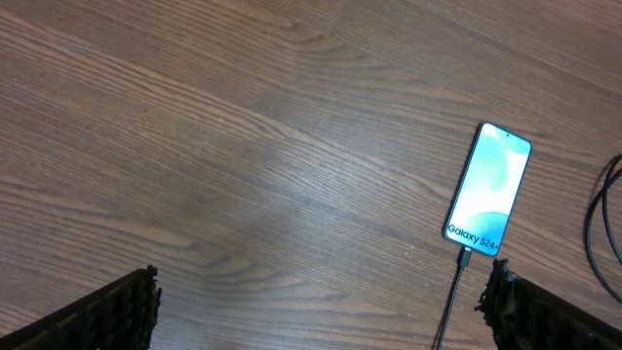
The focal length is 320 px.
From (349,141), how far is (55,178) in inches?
12.82

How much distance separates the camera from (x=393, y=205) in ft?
1.274

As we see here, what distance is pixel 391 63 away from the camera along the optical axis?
0.401m

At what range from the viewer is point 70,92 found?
1.143ft

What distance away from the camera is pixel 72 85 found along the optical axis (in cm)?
34.9

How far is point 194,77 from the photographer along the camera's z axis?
0.367 meters

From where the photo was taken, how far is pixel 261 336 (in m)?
0.358

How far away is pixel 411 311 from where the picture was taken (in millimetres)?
383

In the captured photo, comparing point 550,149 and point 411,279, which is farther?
point 550,149

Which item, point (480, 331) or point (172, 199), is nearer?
point (172, 199)

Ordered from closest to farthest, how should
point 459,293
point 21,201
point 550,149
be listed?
point 21,201
point 459,293
point 550,149

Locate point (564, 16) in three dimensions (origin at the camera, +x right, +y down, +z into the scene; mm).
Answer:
(353, -221, 440)

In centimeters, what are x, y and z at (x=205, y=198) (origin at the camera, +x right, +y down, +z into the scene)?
(-11.8, 2.6, 36.0)

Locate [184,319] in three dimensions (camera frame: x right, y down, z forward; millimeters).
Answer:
(-138, 158, 349)

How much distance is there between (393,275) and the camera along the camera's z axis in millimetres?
383

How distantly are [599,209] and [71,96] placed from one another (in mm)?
670

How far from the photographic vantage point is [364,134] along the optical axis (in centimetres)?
38.9

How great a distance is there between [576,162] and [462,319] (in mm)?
262

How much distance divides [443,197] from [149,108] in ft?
1.190

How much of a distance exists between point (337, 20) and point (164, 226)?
31.8 cm

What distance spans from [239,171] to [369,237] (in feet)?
0.562

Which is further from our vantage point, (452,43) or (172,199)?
(452,43)

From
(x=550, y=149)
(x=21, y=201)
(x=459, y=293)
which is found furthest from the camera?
(x=550, y=149)
